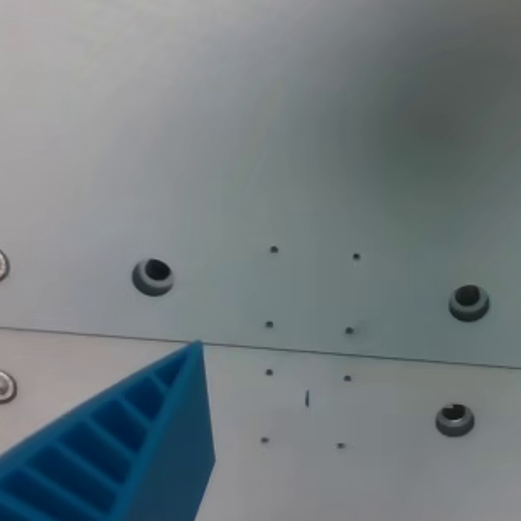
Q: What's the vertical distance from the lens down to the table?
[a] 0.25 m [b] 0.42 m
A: b
